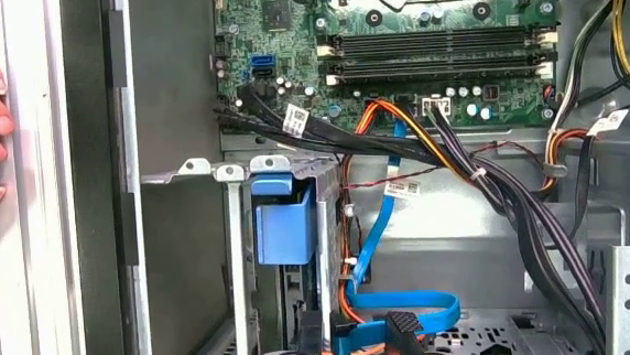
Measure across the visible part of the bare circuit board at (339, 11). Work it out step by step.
Real size ≈ 24.6 cm
Endpoints: (215, 11), (556, 11)
Apparent size = 556 - 215 = 341 px
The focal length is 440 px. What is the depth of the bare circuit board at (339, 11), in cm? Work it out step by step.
Distance = focal length · real size / apparent size = 440 · 24.6 / 341 = 31.7 cm
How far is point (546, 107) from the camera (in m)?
0.304
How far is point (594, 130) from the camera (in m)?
0.243
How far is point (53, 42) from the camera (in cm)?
37.3
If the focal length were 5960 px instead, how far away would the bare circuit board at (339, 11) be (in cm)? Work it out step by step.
Distance = focal length · real size / apparent size = 5960 · 24.6 / 341 = 430.0 cm
